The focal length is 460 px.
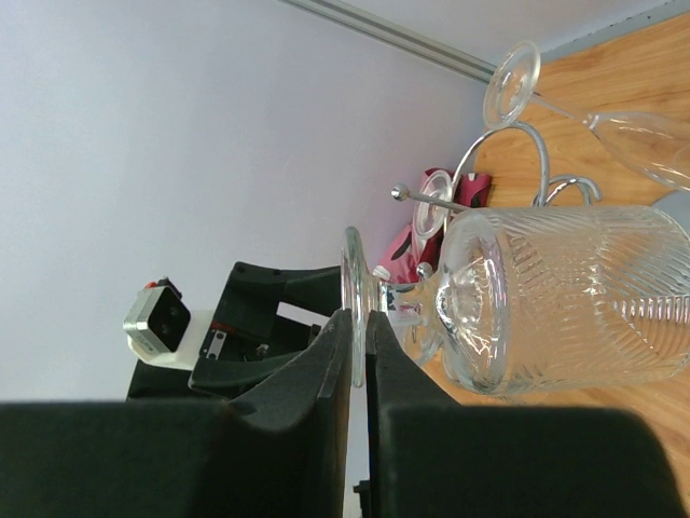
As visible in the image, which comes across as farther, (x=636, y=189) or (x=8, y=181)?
(x=8, y=181)

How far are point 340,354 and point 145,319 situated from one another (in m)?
0.30

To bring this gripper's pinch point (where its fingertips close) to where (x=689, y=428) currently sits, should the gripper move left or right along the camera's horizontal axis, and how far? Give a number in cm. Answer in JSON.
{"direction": "right", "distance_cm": 30.1}

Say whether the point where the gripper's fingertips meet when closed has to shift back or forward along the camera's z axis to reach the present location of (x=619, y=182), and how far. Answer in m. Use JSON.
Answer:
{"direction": "forward", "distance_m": 0.381}

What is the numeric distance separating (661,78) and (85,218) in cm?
88.2

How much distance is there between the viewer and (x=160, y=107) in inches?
32.23

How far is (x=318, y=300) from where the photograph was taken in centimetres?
41.9

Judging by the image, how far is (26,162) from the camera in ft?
2.60

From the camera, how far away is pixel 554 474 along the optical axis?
29mm

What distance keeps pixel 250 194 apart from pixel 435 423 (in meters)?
0.87

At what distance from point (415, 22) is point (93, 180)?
62.8 cm

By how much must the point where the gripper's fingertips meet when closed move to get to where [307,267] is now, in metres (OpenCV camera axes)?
(-0.077, -0.003, 0.776)

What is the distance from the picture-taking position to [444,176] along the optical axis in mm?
856

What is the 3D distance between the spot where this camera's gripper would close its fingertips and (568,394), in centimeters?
48.8

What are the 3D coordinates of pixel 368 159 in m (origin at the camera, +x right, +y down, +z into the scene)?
(0.047, -0.196, 0.911)

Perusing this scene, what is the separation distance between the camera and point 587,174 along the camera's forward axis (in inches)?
23.01

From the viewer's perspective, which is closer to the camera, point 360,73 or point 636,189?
point 636,189

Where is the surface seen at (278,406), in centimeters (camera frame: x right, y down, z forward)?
(-1.0, 2.3, 7.4)

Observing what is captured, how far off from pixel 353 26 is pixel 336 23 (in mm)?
30

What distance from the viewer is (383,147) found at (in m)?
0.91

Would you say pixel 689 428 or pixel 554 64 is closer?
pixel 689 428

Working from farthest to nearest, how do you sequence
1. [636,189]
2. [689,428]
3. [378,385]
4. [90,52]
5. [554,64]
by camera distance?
1. [90,52]
2. [554,64]
3. [636,189]
4. [689,428]
5. [378,385]

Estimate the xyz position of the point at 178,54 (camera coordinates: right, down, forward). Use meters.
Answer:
(-0.283, -0.350, 0.810)

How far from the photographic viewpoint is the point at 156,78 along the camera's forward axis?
81.0 centimetres

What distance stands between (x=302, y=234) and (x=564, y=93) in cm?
51.8

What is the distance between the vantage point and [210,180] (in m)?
0.86

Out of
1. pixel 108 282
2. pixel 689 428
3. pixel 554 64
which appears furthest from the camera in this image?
pixel 108 282
